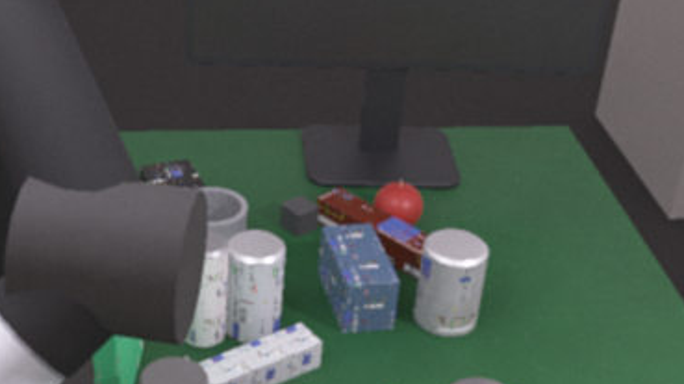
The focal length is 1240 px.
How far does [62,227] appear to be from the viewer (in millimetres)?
708

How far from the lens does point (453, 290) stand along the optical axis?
145.1 cm

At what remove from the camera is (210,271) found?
137.0cm

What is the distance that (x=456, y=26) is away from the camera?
5.688 ft

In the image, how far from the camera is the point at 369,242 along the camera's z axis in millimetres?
1522

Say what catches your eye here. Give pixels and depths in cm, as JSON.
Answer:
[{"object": "can", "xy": [254, 284], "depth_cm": 139.5}, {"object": "box", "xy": [262, 364], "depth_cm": 135.9}]

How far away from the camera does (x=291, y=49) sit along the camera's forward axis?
5.664 feet

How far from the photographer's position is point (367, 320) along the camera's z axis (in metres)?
1.477
